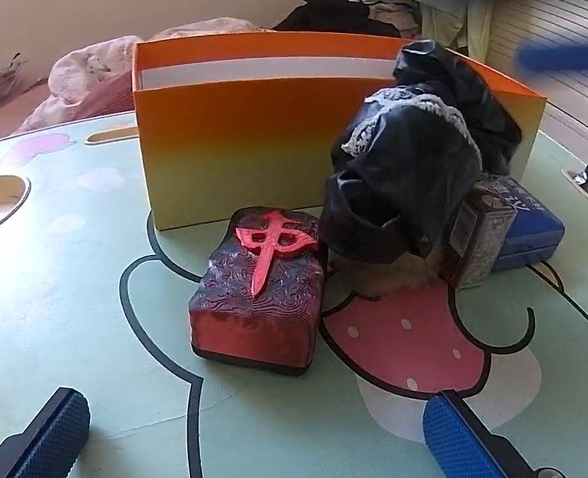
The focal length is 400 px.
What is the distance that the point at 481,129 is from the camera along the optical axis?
0.14m

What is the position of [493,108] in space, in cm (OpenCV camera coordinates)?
(8.1, -5.3, 13.9)

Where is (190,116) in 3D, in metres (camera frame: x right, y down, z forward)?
(-0.039, -0.049, 0.148)

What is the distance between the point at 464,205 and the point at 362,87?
0.07 meters

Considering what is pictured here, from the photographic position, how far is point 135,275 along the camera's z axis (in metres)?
0.15

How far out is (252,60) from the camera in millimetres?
261

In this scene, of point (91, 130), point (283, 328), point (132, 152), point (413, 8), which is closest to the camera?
point (283, 328)

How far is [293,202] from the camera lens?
0.19m

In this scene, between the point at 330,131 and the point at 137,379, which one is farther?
the point at 330,131

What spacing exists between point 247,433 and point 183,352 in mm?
37

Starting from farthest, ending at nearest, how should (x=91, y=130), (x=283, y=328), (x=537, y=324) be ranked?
(x=91, y=130) → (x=537, y=324) → (x=283, y=328)

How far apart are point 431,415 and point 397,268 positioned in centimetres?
6.1

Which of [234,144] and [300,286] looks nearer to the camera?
[300,286]

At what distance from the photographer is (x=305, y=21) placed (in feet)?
3.58

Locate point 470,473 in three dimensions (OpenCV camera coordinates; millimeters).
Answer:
(43, 53, 74)

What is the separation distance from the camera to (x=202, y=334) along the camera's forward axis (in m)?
0.12

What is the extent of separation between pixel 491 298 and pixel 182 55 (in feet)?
0.77

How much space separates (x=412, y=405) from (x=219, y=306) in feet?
0.23

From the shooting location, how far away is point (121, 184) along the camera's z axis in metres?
0.21

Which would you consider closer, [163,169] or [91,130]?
[163,169]

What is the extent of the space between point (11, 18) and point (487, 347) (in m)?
1.44

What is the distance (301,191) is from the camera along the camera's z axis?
0.622 ft

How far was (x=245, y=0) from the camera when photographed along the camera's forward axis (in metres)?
1.17
